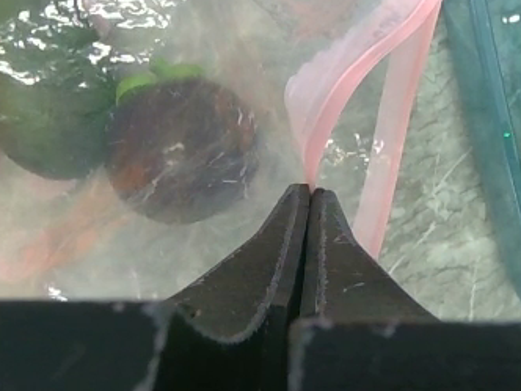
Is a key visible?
No
Point to a dark purple round fruit.
(x=181, y=145)
